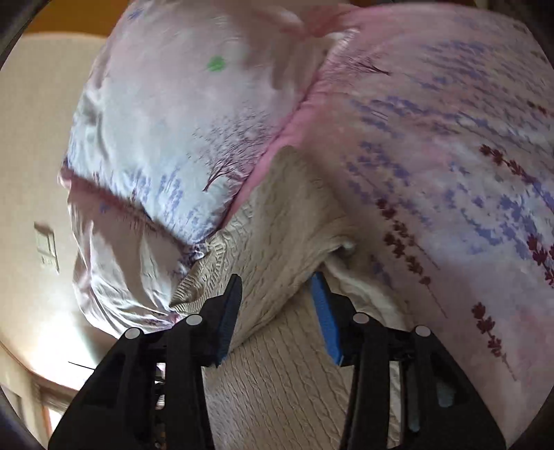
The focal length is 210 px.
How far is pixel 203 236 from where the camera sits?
34.9 centimetres

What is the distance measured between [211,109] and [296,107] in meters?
0.113

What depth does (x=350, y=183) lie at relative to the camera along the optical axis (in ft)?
0.549

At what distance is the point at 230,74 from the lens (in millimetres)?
205

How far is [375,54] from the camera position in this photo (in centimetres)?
16.7

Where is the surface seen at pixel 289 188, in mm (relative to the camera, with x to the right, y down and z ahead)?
(12, -34, 197)

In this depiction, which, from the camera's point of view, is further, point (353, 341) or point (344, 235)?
point (344, 235)

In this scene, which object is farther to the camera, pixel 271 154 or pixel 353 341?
pixel 271 154

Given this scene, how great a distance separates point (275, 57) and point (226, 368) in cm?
41.1

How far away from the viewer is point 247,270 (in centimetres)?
24.5

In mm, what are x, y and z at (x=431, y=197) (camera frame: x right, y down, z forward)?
(97, -17, 108)

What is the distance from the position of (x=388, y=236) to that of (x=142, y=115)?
1.021 ft

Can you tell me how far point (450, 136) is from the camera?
100mm

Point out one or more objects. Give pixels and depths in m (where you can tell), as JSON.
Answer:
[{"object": "wall switch", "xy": [47, 248]}, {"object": "sweater", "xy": [277, 222], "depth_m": 0.208}, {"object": "lavender-print sheet", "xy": [467, 156]}]

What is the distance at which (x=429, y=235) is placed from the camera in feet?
0.345

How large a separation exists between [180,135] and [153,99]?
0.067m

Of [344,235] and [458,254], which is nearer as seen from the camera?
[458,254]

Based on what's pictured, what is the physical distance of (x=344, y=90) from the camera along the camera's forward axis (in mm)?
198
